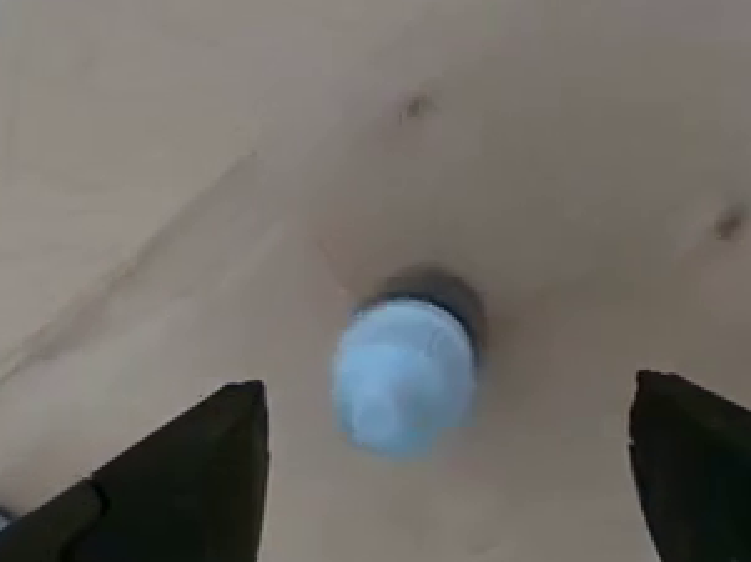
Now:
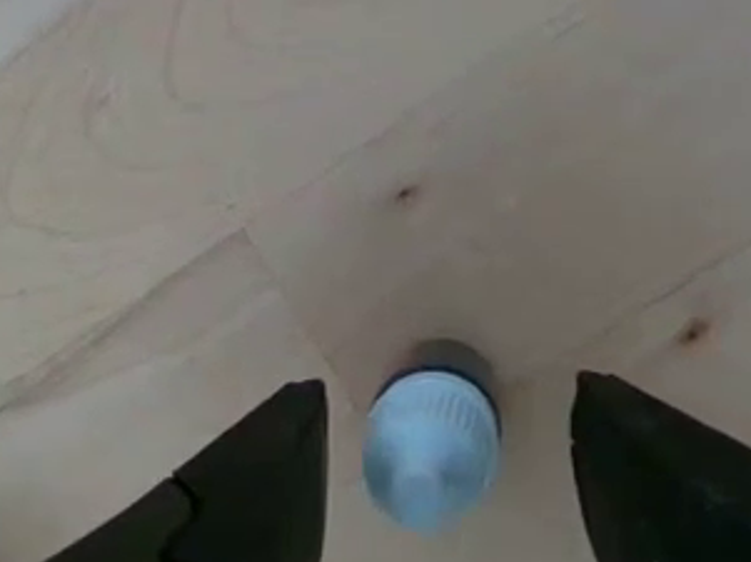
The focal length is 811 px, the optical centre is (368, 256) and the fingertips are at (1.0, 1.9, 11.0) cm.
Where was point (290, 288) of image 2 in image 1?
[302, 216]
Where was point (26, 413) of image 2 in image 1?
[53, 364]
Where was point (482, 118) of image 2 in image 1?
[486, 21]
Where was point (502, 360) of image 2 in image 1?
[516, 277]
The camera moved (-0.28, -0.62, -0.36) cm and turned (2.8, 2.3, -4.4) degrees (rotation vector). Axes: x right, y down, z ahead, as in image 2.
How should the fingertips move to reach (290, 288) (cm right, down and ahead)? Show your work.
In image 1: (302, 216)
Lens distortion: small
With the camera's turn undone = (302, 216) rotated by (-2.8, -2.3, 4.4) degrees = (271, 249)
Parallax in y = 249 − 288 = -39 px
Pixels from centre = 249 − 256 = -7 px
Depth = (focal length × move down − pixels from centre × move ahead) ÷ parallax = (811 × (-0.62) − (-7) × (-0.36)) ÷ (-39) = (-502.82 − 2.52) ÷ (-39) = -505.34 ÷ (-39) = 13.0 cm
Right of the camera = (x − centre x) × depth ÷ focal length = (290 − 368) × 13.0 ÷ 811 = -1.3 cm
Down from the camera = (y − centre y) × depth ÷ focal length = (288 − 256) × 13.0 ÷ 811 = 0.5 cm
From the fingertips = (right, down, depth) − fingertips = (-1.3, 0.5, 13.0) − (1.0, 1.9, 11.0) = (-2.3, -1.4, 2.0) cm
If I closed now, would that point be between the fingertips? no
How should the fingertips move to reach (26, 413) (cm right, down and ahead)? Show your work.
In image 1: (53, 364)
Lens distortion: small
With the camera's turn undone = (53, 364) rotated by (-2.8, -2.3, 4.4) degrees = (3, 380)
Parallax in y = 380 − 413 = -33 px
Pixels from centre = 380 − 256 = 124 px
Depth = (focal length × move down − pixels from centre × move ahead) ÷ parallax = (811 × (-0.62) − 124 × (-0.36)) ÷ (-33) = (-502.82 − (-44.64)) ÷ (-33) = -458.18 ÷ (-33) = 13.9 cm
Right of the camera = (x − centre x) × depth ÷ focal length = (26 − 368) × 13.9 ÷ 811 = -5.9 cm
Down from the camera = (y − centre y) × depth ÷ focal length = (413 − 256) × 13.9 ÷ 811 = 2.7 cm
From the fingertips = (right, down, depth) − fingertips = (-5.9, 2.7, 13.9) − (1.0, 1.9, 11.0) = (-6.9, 0.8, 2.9) cm
If I closed now, would that point be between the fingertips? no
